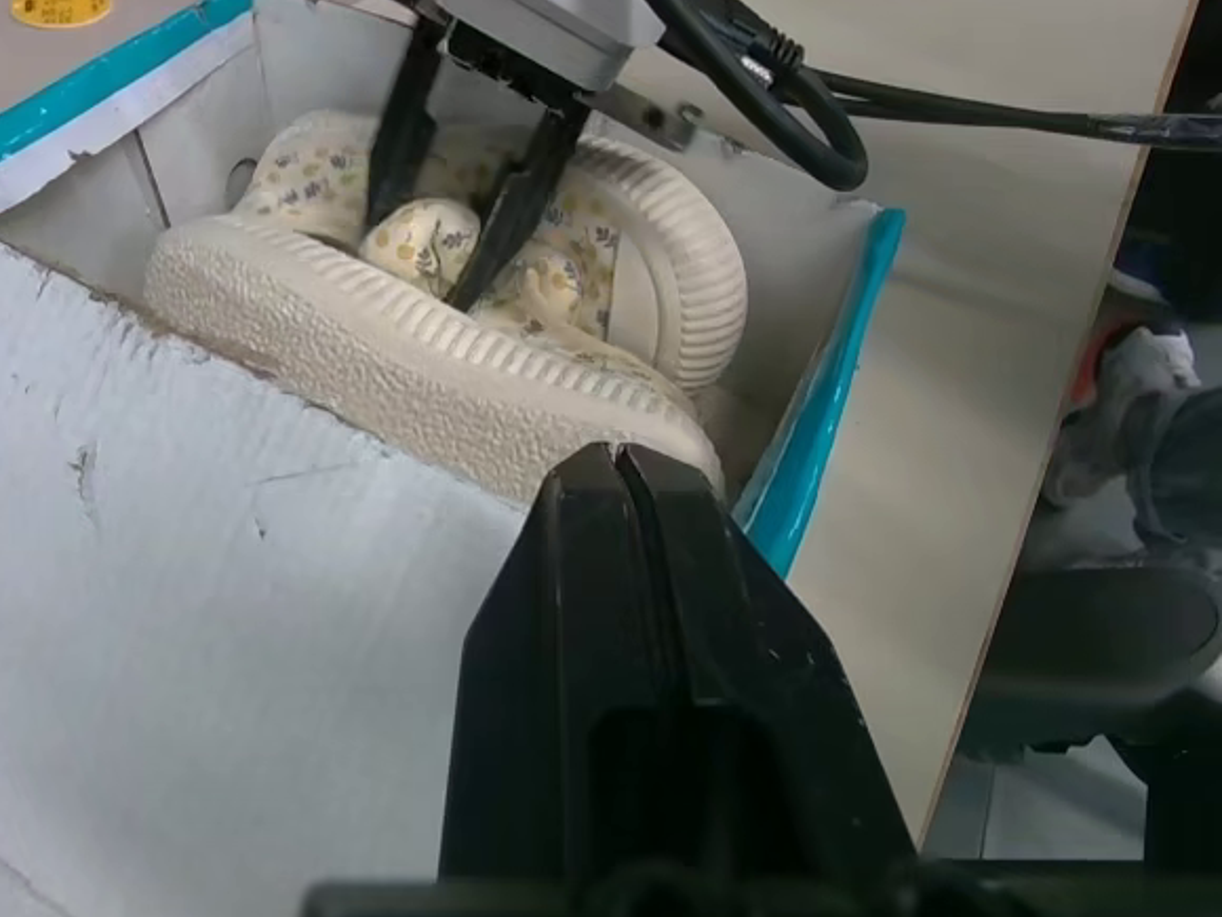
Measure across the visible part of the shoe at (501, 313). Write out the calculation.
Physical span ~ 15.6 cm
Opposite edges: (148, 280), (738, 336)
Span in the image = sqrt((738 - 148)**2 + (336 - 280)**2) = 593 px
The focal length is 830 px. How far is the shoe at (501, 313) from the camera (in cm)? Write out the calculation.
Depth = focal length * physical span / span in the image = 830 * 15.6 / 593 = 21.8 cm
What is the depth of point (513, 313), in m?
0.228
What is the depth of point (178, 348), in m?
0.140
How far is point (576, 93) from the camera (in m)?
0.203
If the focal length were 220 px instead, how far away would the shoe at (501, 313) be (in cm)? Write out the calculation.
Depth = focal length * physical span / span in the image = 220 * 15.6 / 593 = 5.8 cm
